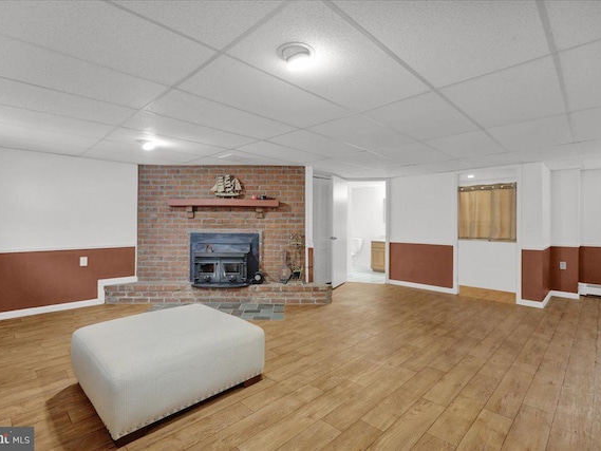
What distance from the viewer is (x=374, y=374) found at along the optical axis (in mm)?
2457

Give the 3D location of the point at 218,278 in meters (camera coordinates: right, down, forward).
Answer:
(-1.26, 0.81, 4.59)

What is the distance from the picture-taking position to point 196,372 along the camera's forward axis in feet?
6.29

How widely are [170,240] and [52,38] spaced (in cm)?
362

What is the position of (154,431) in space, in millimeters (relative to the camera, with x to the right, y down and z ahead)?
(-869, 1226, 1783)

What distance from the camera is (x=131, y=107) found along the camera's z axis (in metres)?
2.37

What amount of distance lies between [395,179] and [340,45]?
16.1ft

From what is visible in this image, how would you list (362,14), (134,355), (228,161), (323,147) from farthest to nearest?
(228,161)
(323,147)
(134,355)
(362,14)

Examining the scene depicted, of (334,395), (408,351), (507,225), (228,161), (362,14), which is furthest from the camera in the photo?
(507,225)

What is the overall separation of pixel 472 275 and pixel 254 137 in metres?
4.90

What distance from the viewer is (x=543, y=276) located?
180 inches

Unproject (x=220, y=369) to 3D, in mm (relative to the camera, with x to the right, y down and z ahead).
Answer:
(-546, 975, 2036)

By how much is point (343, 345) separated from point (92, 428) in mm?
2080

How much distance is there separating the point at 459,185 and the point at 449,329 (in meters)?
3.19

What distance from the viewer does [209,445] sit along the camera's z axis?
1.67 metres

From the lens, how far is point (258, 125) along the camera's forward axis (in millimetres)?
2775

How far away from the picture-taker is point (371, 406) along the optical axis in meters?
2.04

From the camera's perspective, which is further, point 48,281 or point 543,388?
point 48,281

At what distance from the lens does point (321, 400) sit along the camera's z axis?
2089 mm

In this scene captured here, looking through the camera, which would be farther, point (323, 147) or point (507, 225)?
point (507, 225)

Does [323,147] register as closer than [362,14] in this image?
No

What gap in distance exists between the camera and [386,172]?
5415mm

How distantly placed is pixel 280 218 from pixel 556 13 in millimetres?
3904
